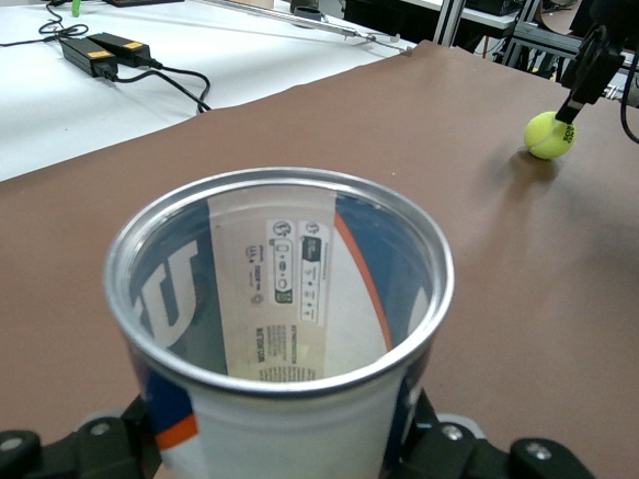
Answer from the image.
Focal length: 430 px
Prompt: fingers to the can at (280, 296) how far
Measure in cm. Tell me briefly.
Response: 4.0 cm away.

